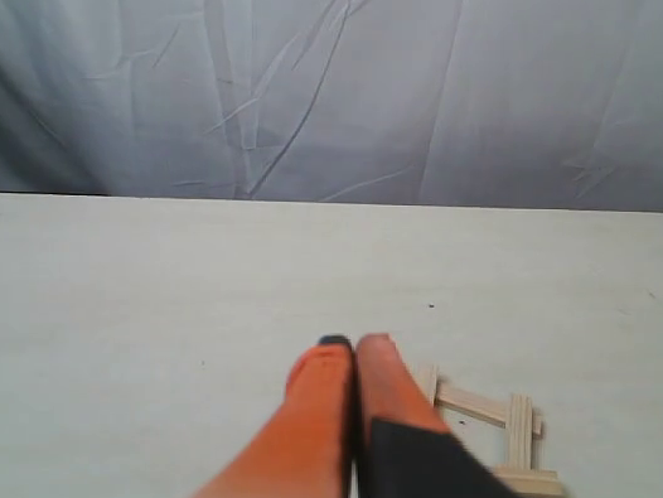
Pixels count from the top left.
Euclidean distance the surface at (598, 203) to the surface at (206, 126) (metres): 0.630
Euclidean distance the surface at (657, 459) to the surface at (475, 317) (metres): 0.188
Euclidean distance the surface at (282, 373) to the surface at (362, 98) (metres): 0.447
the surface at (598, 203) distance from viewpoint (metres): 0.997
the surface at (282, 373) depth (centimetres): 50.5
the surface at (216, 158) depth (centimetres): 85.7
